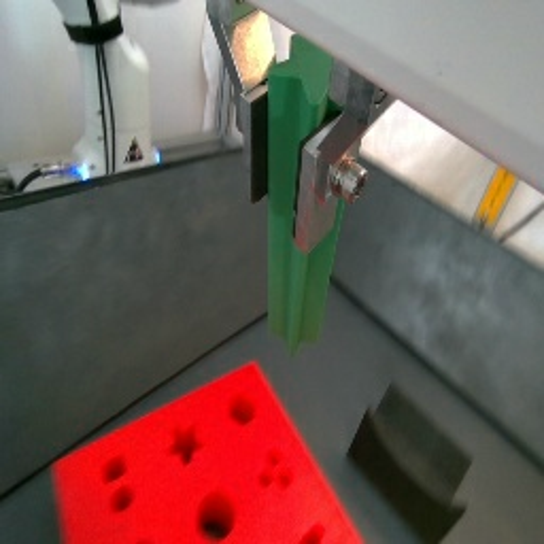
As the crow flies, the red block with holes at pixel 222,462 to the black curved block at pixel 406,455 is 25.7 centimeters.
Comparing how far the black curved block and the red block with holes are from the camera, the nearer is the red block with holes.
